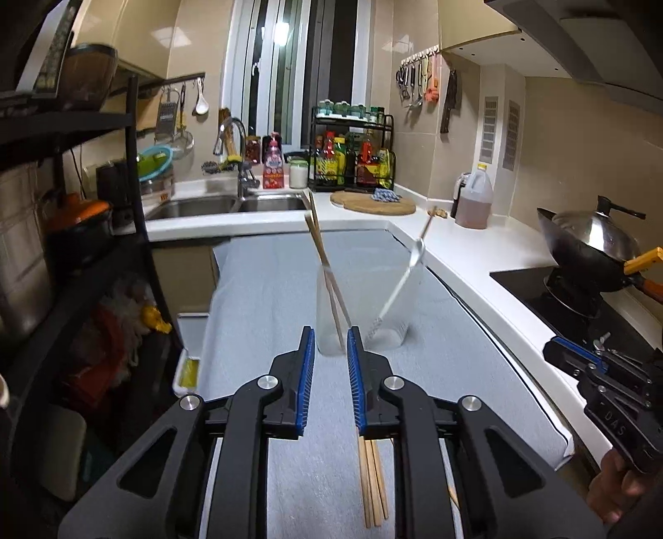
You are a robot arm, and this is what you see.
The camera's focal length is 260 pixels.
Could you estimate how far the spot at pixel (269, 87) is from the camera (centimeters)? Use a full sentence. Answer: In this image, the depth of the spot at pixel (269, 87) is roughly 107.1 centimeters.
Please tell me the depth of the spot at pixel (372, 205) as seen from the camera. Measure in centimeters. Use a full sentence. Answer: Seen from the camera, the spot at pixel (372, 205) lies at a depth of 92.4 centimeters.
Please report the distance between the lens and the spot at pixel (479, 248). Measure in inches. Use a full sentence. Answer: The spot at pixel (479, 248) is at a depth of 26.1 inches.
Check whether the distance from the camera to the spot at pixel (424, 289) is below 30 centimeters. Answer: No
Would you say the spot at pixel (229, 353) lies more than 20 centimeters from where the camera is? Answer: Yes
